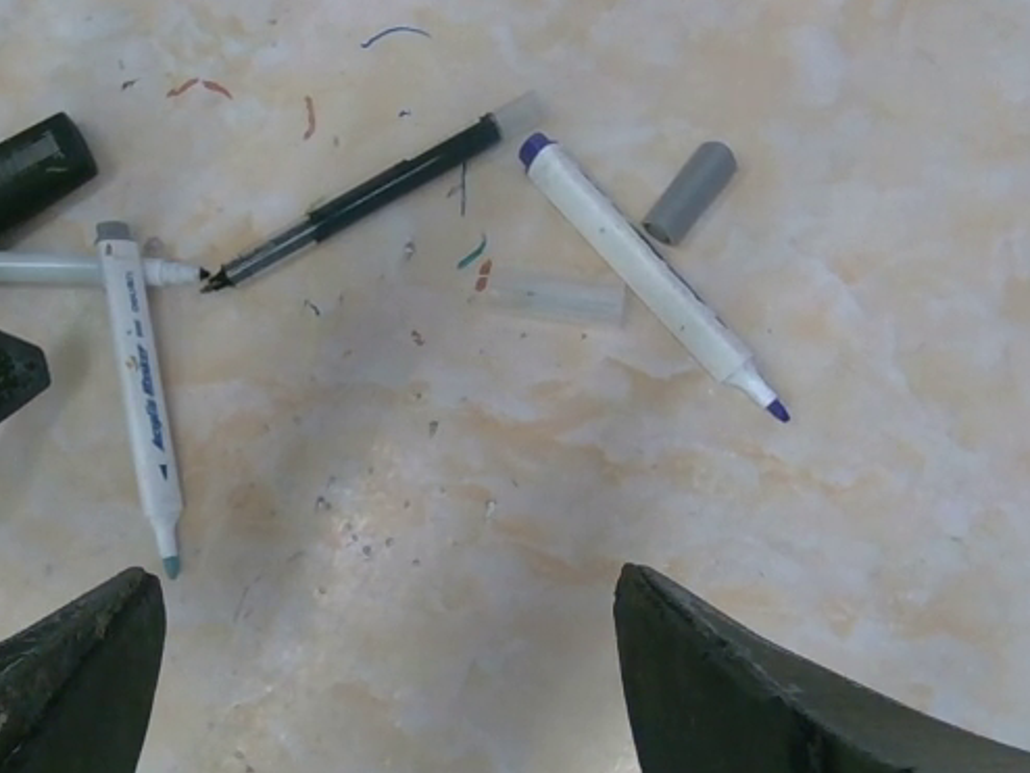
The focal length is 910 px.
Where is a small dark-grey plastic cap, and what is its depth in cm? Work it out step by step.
Pixel: (709, 169)
Endpoints: (653, 238), (727, 148)
Apparent size = sqrt((727 - 653)^2 + (238 - 148)^2) = 117 px
Physical size: about 3.3 cm
Distance from the camera = focal length * physical size / apparent size = 910 * 3.3 / 117 = 25.7 cm
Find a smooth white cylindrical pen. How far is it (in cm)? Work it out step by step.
Pixel: (668, 294)
Endpoints: (526, 142), (785, 421)
Apparent size = sqrt((785 - 526)^2 + (421 - 142)^2) = 381 px
Physical size: about 11.3 cm
Distance from the camera = focal length * physical size / apparent size = 910 * 11.3 / 381 = 27.0 cm
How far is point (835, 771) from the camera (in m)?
0.08
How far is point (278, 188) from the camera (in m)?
0.29
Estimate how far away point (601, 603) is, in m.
0.26
